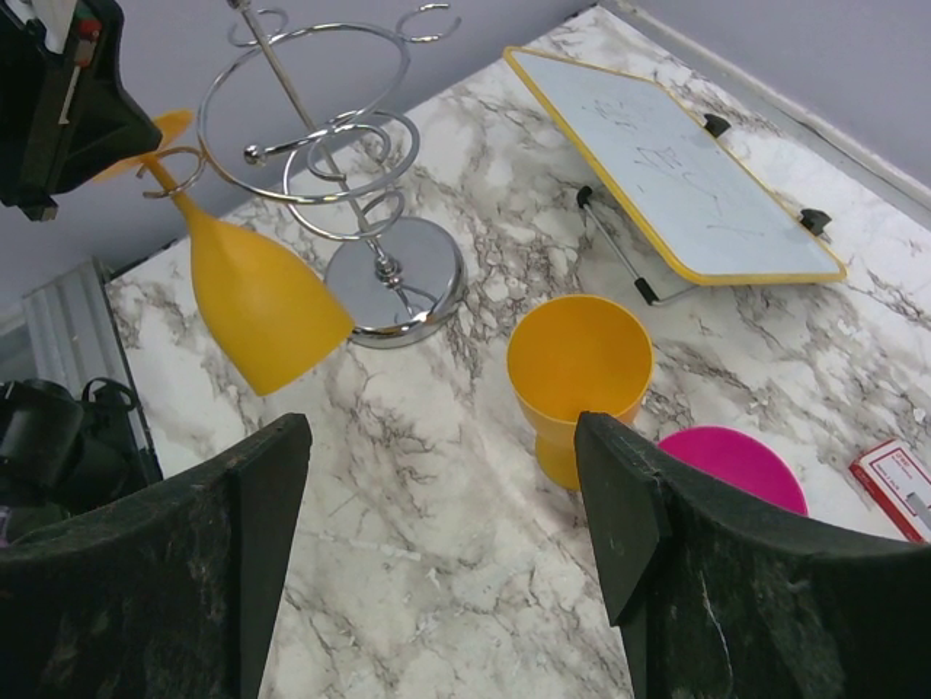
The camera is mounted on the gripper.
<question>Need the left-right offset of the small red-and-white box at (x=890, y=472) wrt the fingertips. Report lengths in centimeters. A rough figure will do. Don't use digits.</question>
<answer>Right thirty-one centimetres.</answer>
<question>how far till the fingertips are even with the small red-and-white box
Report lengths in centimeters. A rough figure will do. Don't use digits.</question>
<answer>Eleven centimetres.</answer>
